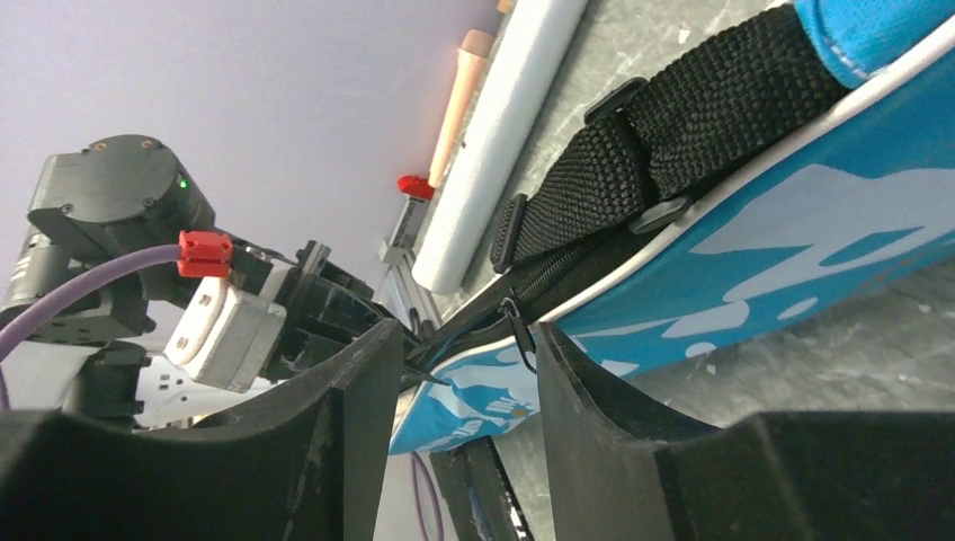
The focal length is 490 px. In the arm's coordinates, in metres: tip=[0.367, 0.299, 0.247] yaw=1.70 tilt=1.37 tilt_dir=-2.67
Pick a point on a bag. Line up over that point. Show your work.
Bag: pixel (744, 196)
Where the gripper would land: (841, 370)
Gap right in the picture: about 0.063 m, ignoring height (the point only appears left of the landing spot because of the viewpoint)
Gap up in the picture: about 0.032 m
Picture right, in the arm's axes = (cos(yaw), sin(yaw)) = (cos(1.70), sin(1.70)) = (-0.129, 0.992)
Picture up, in the arm's axes = (-sin(yaw), cos(yaw)) = (-0.992, -0.129)
Move = gap right * picture right + gap up * picture up = 0.063 * (-0.129, 0.992) + 0.032 * (-0.992, -0.129) = (-0.040, 0.058) m
New position = tip + move = (0.367, 0.299) + (-0.040, 0.058) = (0.327, 0.357) m
Length of the move = sqrt((-0.040)^2 + 0.058^2) = 0.070 m
Lined up to begin with (within 0.02 m)? 0.070 >= 0.02, so no
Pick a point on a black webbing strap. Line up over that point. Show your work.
Black webbing strap: pixel (681, 126)
Where the gripper would land: (841, 370)
Gap right in the picture: about 0.061 m, ignoring height (the point only appears left of the landing spot because of the viewpoint)
Gap up in the picture: about 0.049 m
Picture right, in the arm's axes = (cos(yaw), sin(yaw)) = (cos(1.70), sin(1.70)) = (-0.129, 0.992)
Picture up, in the arm's axes = (-sin(yaw), cos(yaw)) = (-0.992, -0.129)
Move = gap right * picture right + gap up * picture up = 0.061 * (-0.129, 0.992) + 0.049 * (-0.992, -0.129) = (-0.056, 0.054) m
New position = tip + move = (0.367, 0.299) + (-0.056, 0.054) = (0.311, 0.353) m
Length of the move = sqrt((-0.056)^2 + 0.054^2) = 0.078 m
Lined up to begin with (within 0.02 m)? 0.078 >= 0.02, so no
